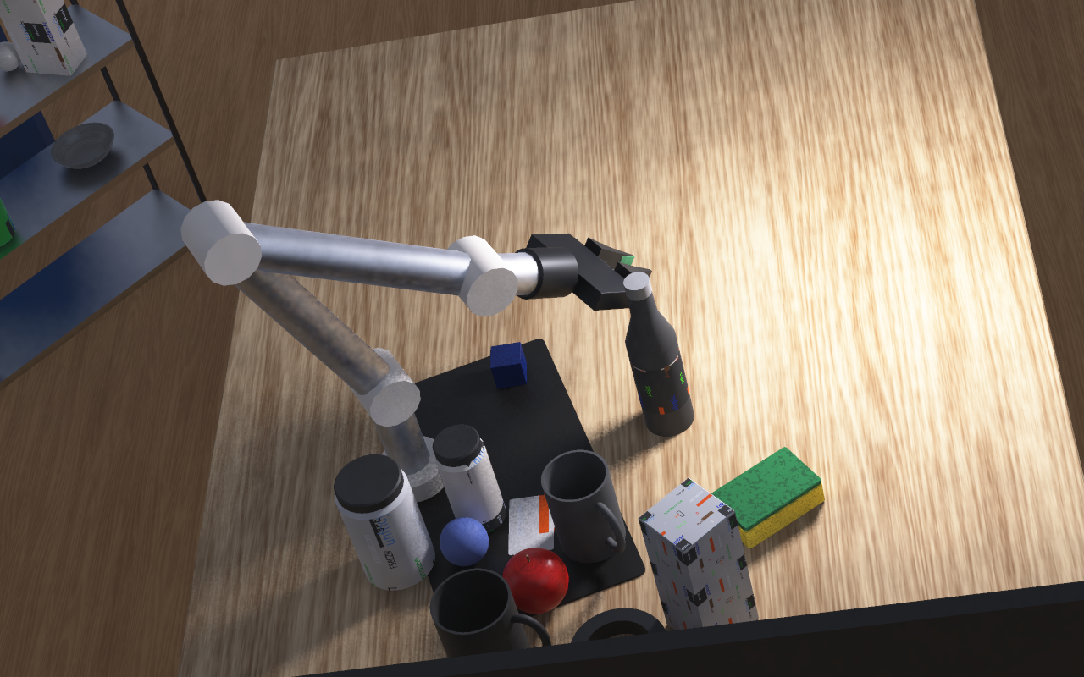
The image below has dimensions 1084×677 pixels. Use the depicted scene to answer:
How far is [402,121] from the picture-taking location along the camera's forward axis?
3.12 meters

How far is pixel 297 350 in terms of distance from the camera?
2820 millimetres

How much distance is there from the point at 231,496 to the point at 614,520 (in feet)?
1.77

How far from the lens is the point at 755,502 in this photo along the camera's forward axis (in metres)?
2.42

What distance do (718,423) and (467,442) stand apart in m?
0.32

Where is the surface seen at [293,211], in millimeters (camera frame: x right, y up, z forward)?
(-351, 179, 3028)

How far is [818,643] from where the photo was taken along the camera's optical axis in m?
1.84

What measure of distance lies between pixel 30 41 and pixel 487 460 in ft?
5.72

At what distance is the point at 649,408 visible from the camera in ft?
8.36

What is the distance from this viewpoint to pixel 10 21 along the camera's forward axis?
3.81 m

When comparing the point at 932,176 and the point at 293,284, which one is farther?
the point at 932,176

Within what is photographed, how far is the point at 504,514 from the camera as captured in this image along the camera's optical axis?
8.274ft

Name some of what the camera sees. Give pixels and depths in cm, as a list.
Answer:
- jar (384, 522): 240.0 cm

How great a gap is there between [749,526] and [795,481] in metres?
0.08

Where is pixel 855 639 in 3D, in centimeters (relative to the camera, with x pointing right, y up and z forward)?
(26.9, -25.8, 184.0)

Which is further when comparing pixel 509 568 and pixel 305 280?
pixel 305 280

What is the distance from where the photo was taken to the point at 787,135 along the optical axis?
2923 millimetres

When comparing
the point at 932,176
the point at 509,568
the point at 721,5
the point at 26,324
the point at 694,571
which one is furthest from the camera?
the point at 26,324
